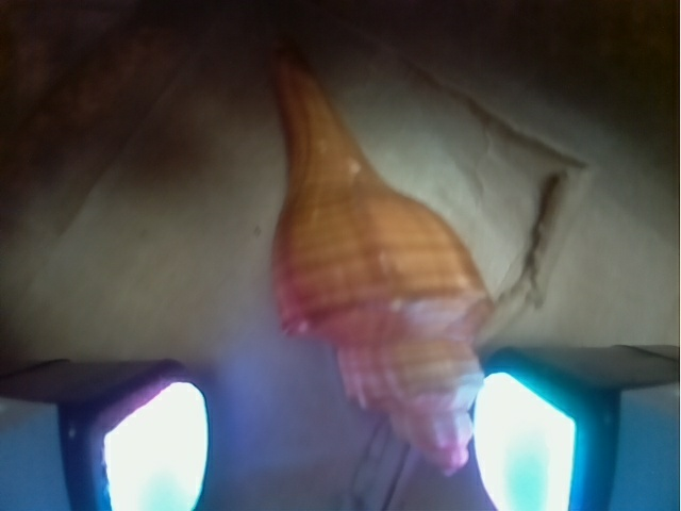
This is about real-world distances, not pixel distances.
Pixel (318,170) lies at a distance from pixel (401,494) of about 3.0 inches.
Relative to the camera, pixel (318,170) sits at a depth of 3.0 inches.
Pixel (538,44) appears at a camera distance of 2.9 inches.
The camera is separated from pixel (165,237) by 3.2 inches.
